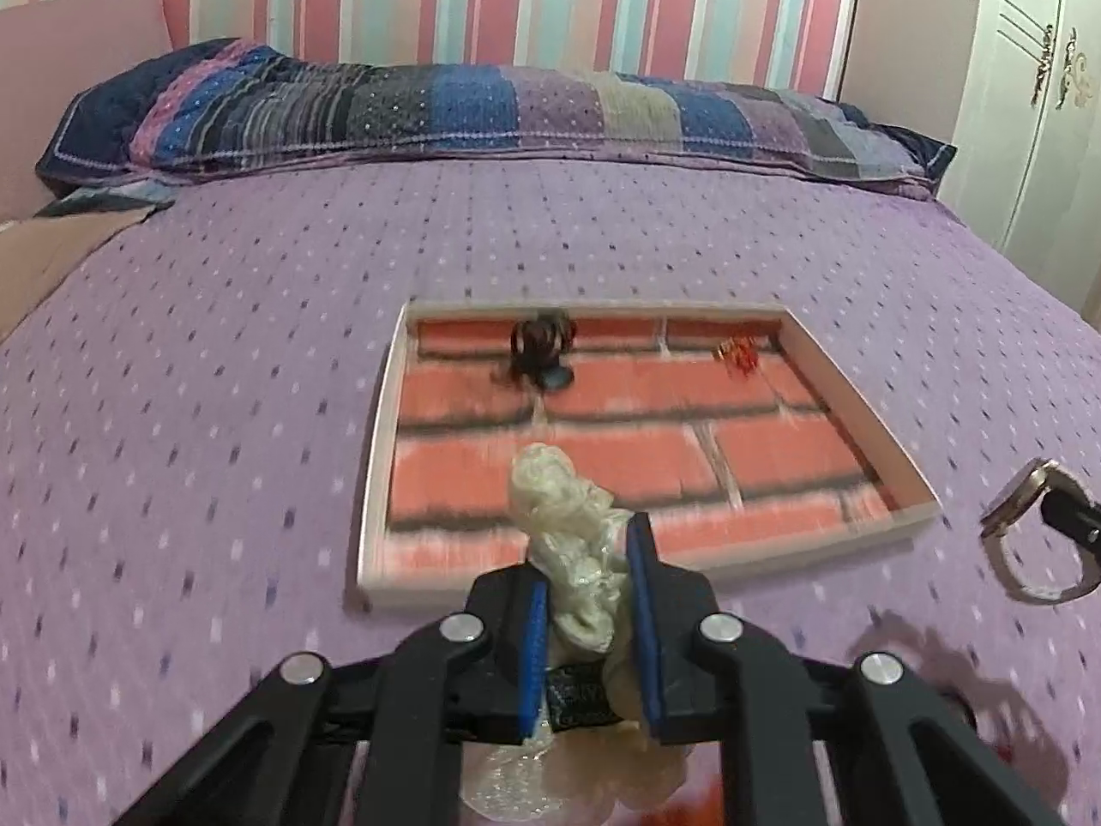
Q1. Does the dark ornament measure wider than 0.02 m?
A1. Yes

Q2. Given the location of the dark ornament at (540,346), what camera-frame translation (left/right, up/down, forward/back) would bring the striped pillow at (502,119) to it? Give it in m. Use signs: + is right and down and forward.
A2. (+0.127, +0.473, -0.518)

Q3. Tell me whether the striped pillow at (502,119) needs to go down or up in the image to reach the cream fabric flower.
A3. down

